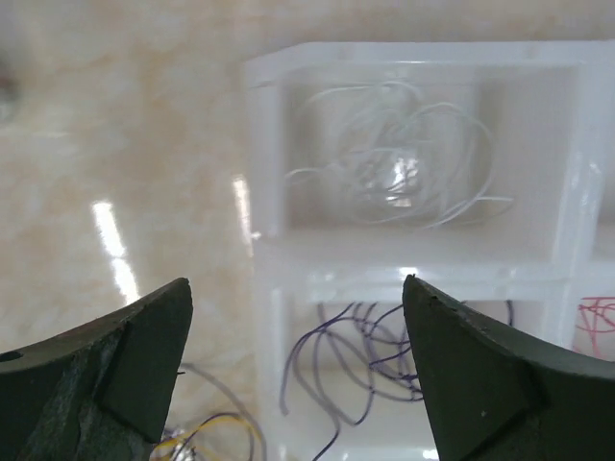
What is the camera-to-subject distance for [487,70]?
0.624 ft

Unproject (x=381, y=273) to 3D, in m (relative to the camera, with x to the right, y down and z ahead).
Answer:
(0.040, 0.021, 0.204)

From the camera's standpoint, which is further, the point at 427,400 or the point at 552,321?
the point at 552,321

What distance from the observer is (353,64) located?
18.0 centimetres

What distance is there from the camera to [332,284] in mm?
206

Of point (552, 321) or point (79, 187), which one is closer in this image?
point (552, 321)

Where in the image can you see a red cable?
(595, 328)

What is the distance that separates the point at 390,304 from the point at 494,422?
0.207 m

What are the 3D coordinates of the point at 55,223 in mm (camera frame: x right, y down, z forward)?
(-188, -8, 279)

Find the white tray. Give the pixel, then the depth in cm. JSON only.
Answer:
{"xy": [403, 257], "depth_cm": 20.8}

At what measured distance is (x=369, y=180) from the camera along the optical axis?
10.50 inches

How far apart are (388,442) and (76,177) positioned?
281mm

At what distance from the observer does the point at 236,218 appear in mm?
277

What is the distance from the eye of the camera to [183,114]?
258 mm

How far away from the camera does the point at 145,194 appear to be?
27.3 cm

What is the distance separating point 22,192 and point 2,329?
0.390 ft

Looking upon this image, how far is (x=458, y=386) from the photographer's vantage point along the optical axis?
0.317 feet

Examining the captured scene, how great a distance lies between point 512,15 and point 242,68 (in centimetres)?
17.9

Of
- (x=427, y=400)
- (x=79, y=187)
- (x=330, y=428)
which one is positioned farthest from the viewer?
(x=79, y=187)
